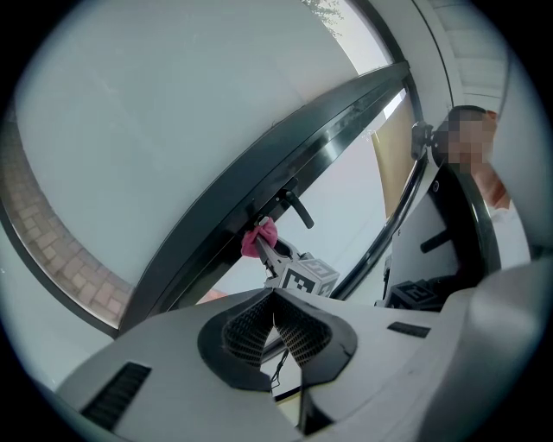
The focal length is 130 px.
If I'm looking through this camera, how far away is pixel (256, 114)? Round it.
Roughly 27 cm.
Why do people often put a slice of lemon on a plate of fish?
Squeezing lemon juice over fish brightens its flavour and helps balance its richness.
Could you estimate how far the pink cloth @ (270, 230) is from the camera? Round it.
Roughly 30 cm.
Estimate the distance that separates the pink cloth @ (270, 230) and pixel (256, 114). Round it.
Roughly 29 cm.
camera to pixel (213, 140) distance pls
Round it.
Roughly 26 cm.
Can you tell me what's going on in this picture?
A fisheye view from a gripper shows a dark-framed glass door or window with a black handle, a second device with a black-and-white marker beside a pink item, and a person with a blurred face at the right.
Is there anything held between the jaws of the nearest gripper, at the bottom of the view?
Nothing that I can see.
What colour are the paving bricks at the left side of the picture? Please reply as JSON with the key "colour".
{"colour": "brown"}
